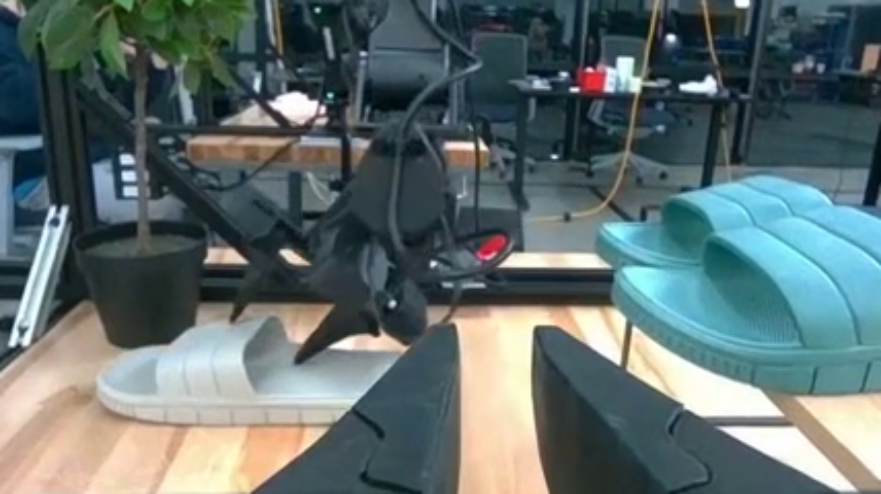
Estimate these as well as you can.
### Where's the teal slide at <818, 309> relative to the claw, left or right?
Right

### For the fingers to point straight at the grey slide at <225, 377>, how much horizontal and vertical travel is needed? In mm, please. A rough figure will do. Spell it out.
One hundred seventy-eight millimetres left, two hundred sixteen millimetres down

